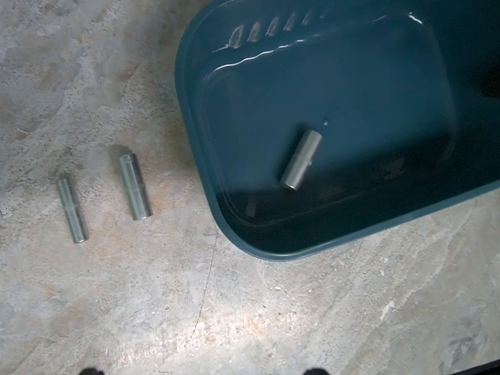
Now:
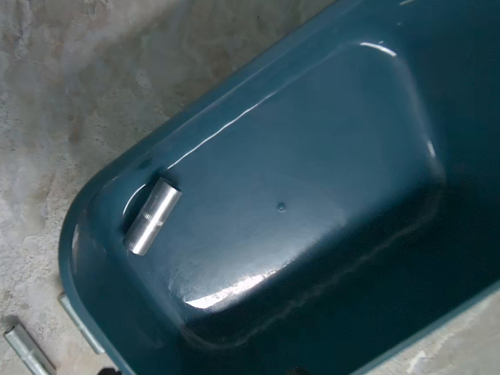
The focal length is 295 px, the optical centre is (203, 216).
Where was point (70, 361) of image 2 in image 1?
[102, 230]
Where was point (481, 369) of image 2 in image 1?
[435, 331]
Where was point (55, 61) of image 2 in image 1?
out of view
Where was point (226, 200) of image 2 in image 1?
[264, 121]
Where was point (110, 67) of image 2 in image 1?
[202, 1]
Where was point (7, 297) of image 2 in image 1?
[66, 151]
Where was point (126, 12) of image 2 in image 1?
out of view
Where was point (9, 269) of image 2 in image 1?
[77, 127]
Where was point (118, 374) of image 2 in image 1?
on the gripper
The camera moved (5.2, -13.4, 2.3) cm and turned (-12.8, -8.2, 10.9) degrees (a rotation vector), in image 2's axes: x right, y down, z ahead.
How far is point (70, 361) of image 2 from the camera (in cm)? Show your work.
Match in image 1: (102, 230)
Lens distortion: small, but non-square pixels can throw off triangulation
Estimated depth ~ 22.3 cm
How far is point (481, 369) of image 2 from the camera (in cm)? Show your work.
Match in image 1: (435, 331)
Lens distortion: small, but non-square pixels can throw off triangulation
Estimated depth ~ 26.4 cm
